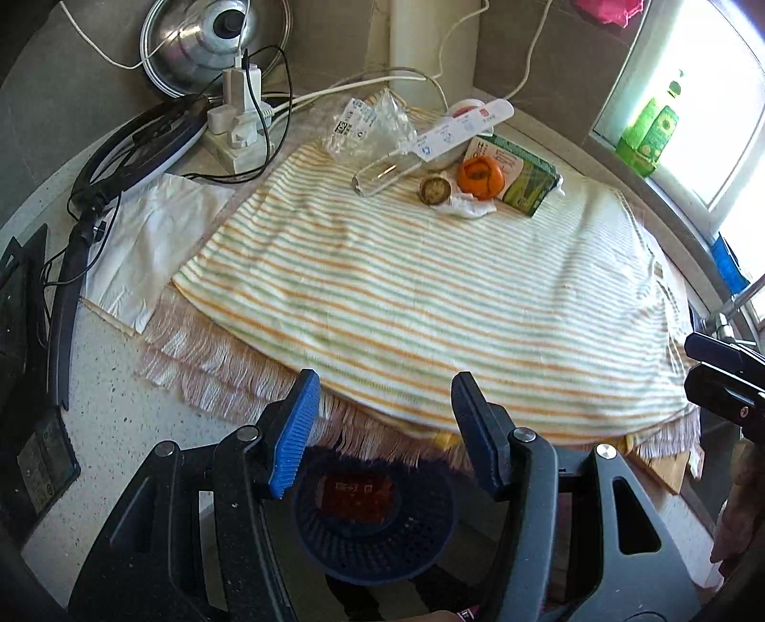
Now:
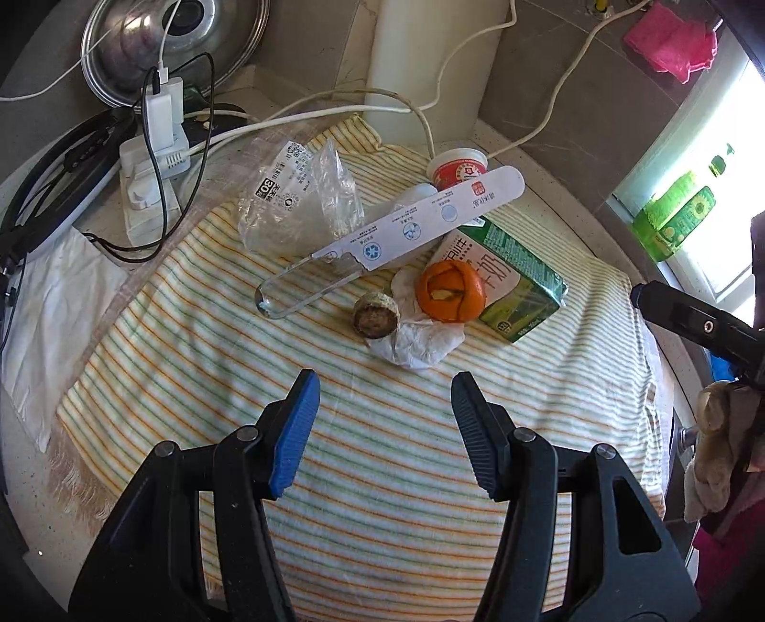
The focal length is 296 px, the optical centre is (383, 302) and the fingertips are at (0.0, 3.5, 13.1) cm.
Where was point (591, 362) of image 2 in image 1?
[597, 235]
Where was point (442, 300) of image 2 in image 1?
[476, 178]
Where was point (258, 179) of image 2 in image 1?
[334, 123]
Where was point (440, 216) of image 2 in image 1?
[464, 129]
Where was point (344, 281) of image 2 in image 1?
[411, 169]
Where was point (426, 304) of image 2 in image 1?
[465, 184]
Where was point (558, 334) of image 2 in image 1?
[566, 217]
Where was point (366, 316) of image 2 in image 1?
[429, 186]
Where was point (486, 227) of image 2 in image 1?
[493, 136]
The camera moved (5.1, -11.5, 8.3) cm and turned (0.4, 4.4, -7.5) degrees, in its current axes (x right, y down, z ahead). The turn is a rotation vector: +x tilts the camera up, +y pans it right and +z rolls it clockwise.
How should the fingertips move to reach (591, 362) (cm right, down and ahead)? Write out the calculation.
Same point in image 1: (597, 235)
Lens distortion: too large to triangulate
Depth ≈ 25.3 cm
Right of the camera ≈ 22.1 cm
Down from the camera ≈ 6.3 cm
Offset = (right, down, depth) - fingertips = (22.1, 6.3, 25.3) - (0.0, 3.5, 13.1) = (22.1, 2.8, 12.2) cm
Between the fingers? no
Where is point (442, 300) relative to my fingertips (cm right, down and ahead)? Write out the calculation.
Same point in image 1: (476, 178)
Lens distortion: too large to triangulate
Depth ≈ 21.1 cm
Right of the camera = (x - centre x) * depth / focal length = (442 - 383) * 21.1 / 296 = 4.2 cm
Down from the camera = (y - centre y) * depth / focal length = (300 - 302) * 21.1 / 296 = -0.1 cm
Offset = (right, down, depth) - fingertips = (4.2, -0.1, 21.1) - (0.0, 3.5, 13.1) = (4.2, -3.6, 8.0) cm
Between the fingers? no
